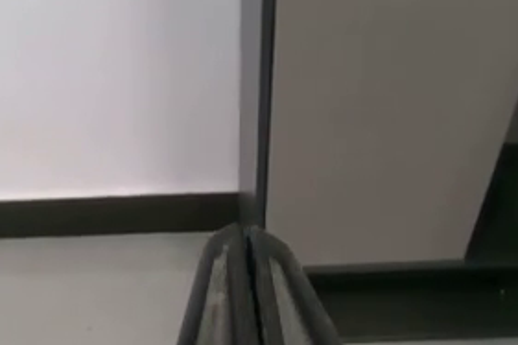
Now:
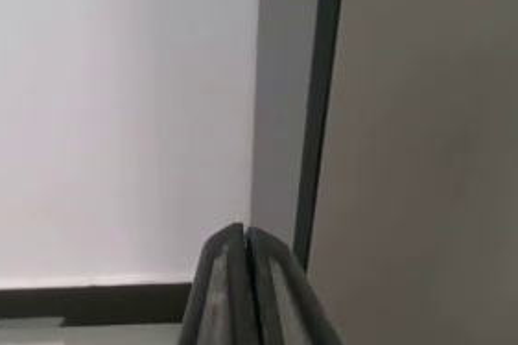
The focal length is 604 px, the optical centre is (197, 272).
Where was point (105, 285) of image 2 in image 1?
[121, 196]
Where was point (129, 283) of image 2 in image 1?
[141, 194]
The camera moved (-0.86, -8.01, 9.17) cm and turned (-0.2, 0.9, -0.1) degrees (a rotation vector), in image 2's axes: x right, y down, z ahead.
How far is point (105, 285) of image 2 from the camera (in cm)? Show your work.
Same point in image 1: (121, 196)
Lens distortion: small
With the camera's turn undone = (121, 196) rotated by (0.2, -0.9, 0.1) degrees = (111, 194)
Parallax in y = 194 − 285 = -91 px
Pixels from centre = 194 − 272 = -78 px
Depth = (focal length × move down − pixels from centre × move ahead) / parallax = (604 × (-8.01) − (-78) × 9.17) / (-91) = (-4838.04 − (-715.26)) / (-91) = -4122.78 / (-91) = 45.3 cm
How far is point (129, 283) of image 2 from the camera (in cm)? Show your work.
Same point in image 1: (141, 194)
Lens distortion: small
With the camera's turn undone = (141, 194) rotated by (0.2, -0.9, 0.1) degrees = (132, 192)
Parallax in y = 192 − 283 = -91 px
Pixels from centre = 192 − 272 = -80 px
Depth = (focal length × move down − pixels from centre × move ahead) / parallax = (604 × (-8.01) − (-80) × 9.17) / (-91) = (-4838.04 − (-733.6)) / (-91) = -4104.44 / (-91) = 45.1 cm
